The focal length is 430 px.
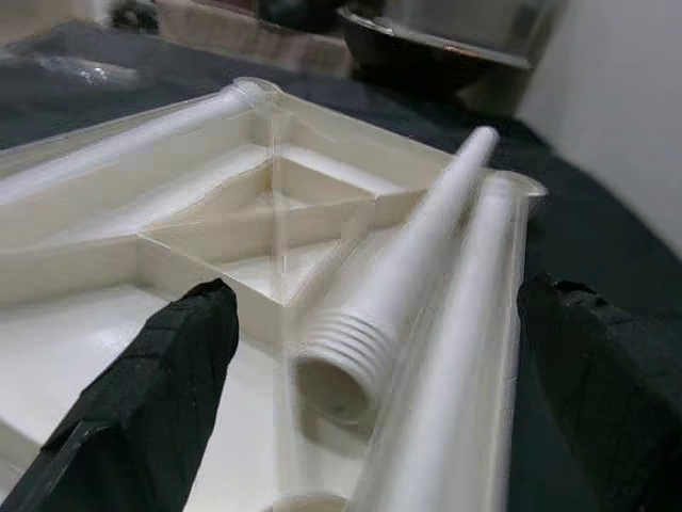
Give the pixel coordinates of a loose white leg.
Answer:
(410, 272)

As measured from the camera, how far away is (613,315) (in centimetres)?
7.7

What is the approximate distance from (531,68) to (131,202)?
0.67m

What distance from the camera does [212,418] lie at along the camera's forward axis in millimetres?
85

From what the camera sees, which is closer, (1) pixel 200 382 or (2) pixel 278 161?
(1) pixel 200 382

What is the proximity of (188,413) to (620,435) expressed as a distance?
0.233 ft

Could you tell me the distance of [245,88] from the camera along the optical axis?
1.250ft

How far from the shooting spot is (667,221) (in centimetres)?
40.5

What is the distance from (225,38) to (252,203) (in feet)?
2.29

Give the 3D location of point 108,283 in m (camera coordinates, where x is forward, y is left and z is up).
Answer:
(0.210, 0.114, -0.016)

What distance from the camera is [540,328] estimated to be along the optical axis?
9.1 cm

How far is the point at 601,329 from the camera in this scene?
7.4 cm

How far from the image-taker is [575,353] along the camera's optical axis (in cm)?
7.9

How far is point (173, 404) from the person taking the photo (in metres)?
0.07

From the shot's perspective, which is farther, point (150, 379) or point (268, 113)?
point (268, 113)

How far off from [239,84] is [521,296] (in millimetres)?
346

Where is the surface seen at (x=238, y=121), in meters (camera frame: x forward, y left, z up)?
(0.357, 0.085, 0.107)

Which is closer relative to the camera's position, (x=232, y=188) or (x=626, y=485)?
(x=626, y=485)
